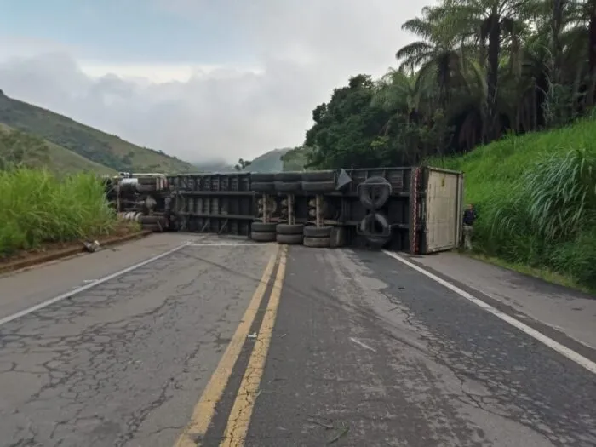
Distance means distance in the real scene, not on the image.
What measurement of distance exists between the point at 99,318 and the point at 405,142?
3145 cm

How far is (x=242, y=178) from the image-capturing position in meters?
19.5

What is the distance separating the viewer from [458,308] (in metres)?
7.23

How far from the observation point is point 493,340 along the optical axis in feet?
18.8

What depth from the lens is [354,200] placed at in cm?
1579

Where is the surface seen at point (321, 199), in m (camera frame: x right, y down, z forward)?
(0.71, -0.72, 15.84)

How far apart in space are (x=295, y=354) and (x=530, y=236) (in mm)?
8553

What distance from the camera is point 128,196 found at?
23.1 m

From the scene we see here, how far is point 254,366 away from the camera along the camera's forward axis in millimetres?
4809

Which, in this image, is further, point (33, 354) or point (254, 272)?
point (254, 272)

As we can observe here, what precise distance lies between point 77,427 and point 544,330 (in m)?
5.09

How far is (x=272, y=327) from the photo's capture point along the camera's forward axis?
6.17 metres

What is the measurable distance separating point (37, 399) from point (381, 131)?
123ft

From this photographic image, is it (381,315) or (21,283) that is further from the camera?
(21,283)

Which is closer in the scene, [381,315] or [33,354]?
[33,354]

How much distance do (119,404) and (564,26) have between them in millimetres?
30984

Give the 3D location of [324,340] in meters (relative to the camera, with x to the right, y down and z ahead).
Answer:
(0.29, 1.27, 5.65)

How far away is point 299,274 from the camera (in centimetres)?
1024

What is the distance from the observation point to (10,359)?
5.11 meters

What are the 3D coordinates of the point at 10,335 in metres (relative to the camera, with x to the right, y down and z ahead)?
(-3.31, 1.29, 6.02)

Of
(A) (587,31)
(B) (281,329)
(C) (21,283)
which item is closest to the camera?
(B) (281,329)

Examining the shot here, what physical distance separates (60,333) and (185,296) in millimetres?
2326

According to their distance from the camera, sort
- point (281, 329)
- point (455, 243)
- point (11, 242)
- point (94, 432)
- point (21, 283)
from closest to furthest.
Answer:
1. point (94, 432)
2. point (281, 329)
3. point (21, 283)
4. point (11, 242)
5. point (455, 243)
